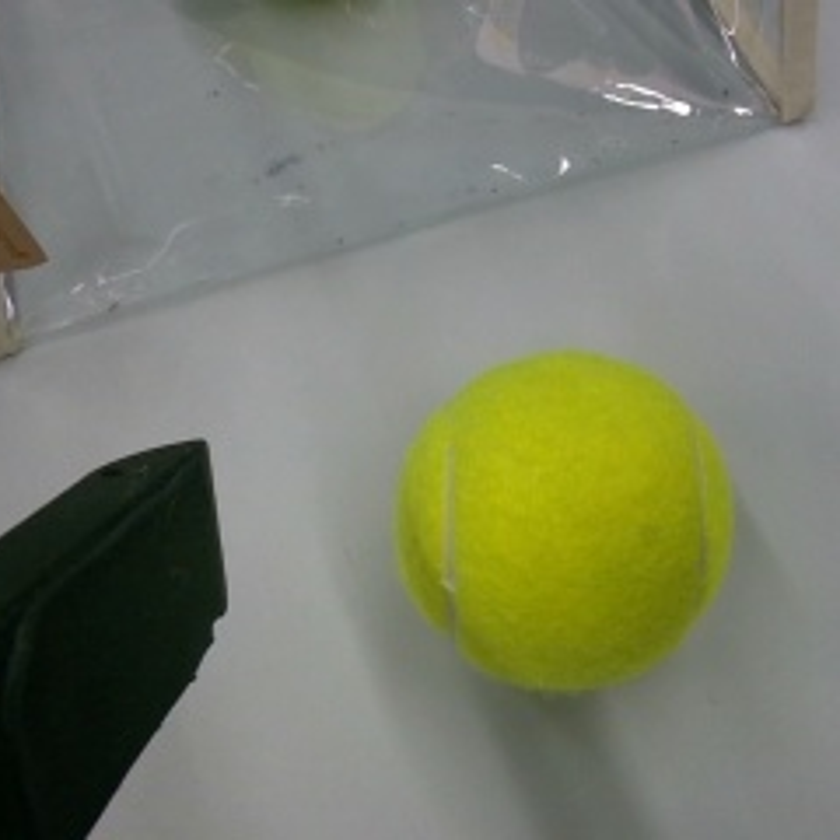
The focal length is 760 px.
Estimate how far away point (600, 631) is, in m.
0.126
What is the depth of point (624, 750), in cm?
16.8
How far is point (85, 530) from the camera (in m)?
0.066
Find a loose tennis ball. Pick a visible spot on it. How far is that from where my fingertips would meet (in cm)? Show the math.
Where the fingertips would meet: at (583, 463), depth: about 11.2 cm
Loose tennis ball: at (565, 519), depth: about 12.3 cm
Ahead = object depth - fingertip depth = 12.3 - 11.2 = 1.1 cm
Right of the fingertips: about -0.2 cm
Down from the fingertips: about 1.0 cm
Straight-line distance = sqrt(ahead^2 + right^2 + down^2) = sqrt(1.1^2 + (-0.2)^2 + 1.0^2) = 1.5 cm
